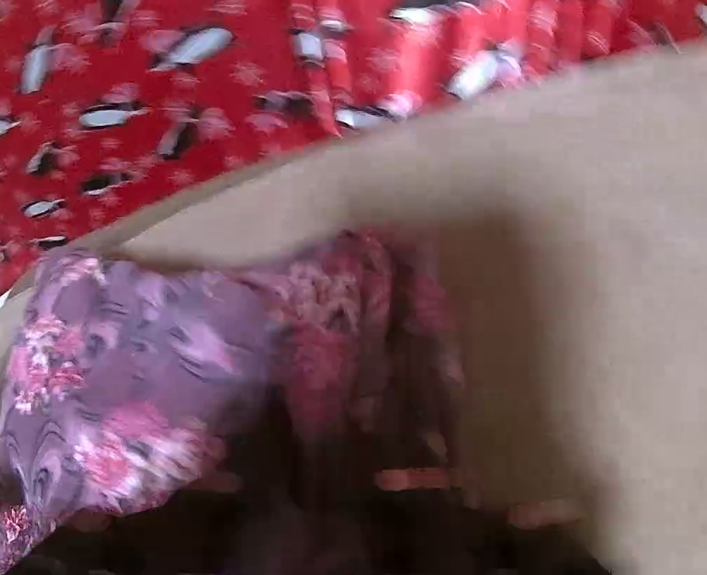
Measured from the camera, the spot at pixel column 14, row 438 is 149 millimetres away.
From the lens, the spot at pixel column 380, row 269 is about 146 millimetres away.
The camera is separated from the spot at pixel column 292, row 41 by 208 millimetres.
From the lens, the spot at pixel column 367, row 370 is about 133 millimetres away.
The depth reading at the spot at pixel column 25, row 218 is 318 millimetres.
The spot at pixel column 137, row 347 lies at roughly 153 millimetres from the camera.
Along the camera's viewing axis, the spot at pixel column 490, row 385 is 130 millimetres out.
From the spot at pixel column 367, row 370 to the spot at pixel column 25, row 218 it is 372 millimetres.
